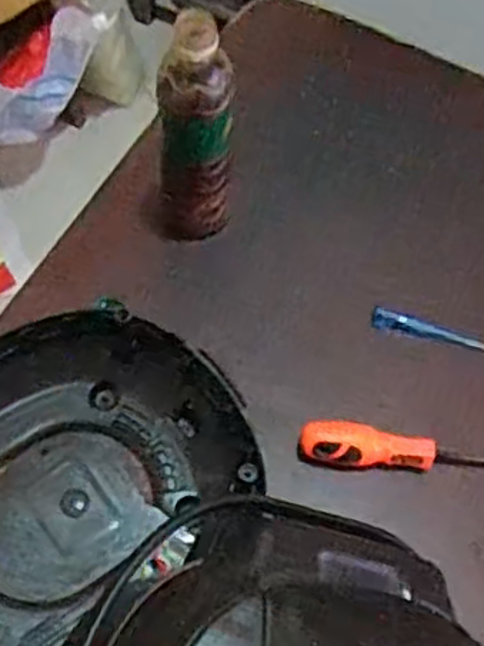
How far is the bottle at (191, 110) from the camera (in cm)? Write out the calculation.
Endpoints: (195, 7), (195, 240)
Real size ≈ 18.7 cm
Apparent size = 240 - 7 = 233 px
Focal length ≈ 840 px
Depth = focal length × real size / apparent size = 840 × 18.7 / 233 = 67.4 cm
